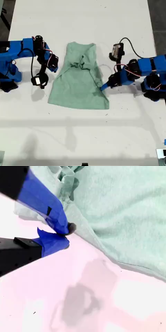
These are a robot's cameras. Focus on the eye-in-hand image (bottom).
Using depth, how far is pixel (106, 278) from pixel (69, 307)?
A) 6.0 centimetres
B) 3.7 centimetres

A) 6.0 centimetres

which is nearer, pixel (132, 275) or pixel (89, 261)
A) pixel (132, 275)
B) pixel (89, 261)

A) pixel (132, 275)

At what distance from the camera does pixel (125, 294) appear?
A) 126.8 centimetres
B) 14.8 centimetres
C) 30.3 centimetres
D) 62.0 centimetres

B) 14.8 centimetres

